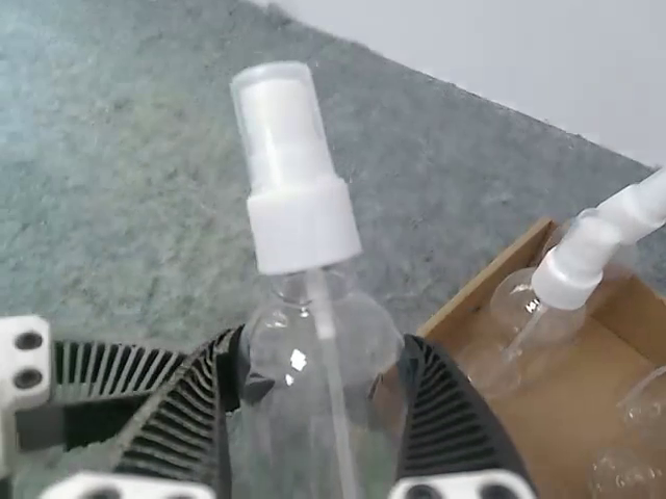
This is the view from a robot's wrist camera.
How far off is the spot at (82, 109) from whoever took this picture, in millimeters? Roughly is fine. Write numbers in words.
Four hundred seventeen millimetres.
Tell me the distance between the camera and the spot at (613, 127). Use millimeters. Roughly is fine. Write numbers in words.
Four hundred two millimetres.
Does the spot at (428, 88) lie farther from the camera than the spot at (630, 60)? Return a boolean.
True
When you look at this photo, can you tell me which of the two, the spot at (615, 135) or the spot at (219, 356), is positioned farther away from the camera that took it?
The spot at (615, 135).
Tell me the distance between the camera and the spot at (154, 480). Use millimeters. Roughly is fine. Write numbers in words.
Seventy-three millimetres.
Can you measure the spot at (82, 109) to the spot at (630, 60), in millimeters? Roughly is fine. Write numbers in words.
Four hundred fifty-five millimetres.
